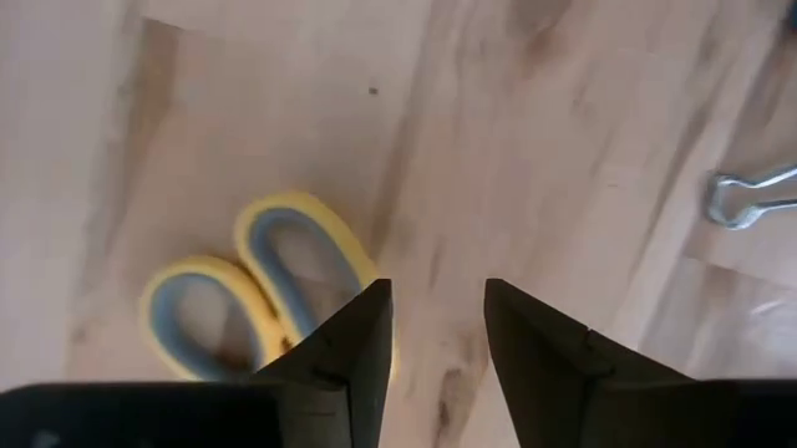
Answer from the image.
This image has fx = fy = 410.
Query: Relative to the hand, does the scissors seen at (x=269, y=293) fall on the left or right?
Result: Left
